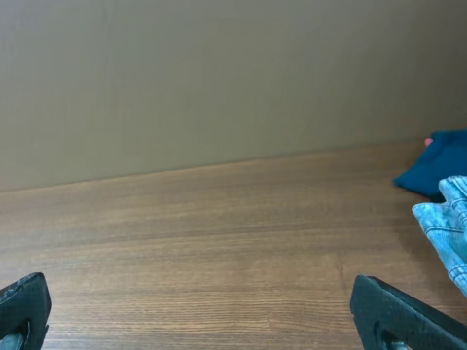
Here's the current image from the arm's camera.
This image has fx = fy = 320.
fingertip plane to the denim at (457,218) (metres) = 0.194
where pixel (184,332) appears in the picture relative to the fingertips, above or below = below
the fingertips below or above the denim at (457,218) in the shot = below
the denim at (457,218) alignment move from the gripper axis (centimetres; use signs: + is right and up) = (24.8, -9.8)
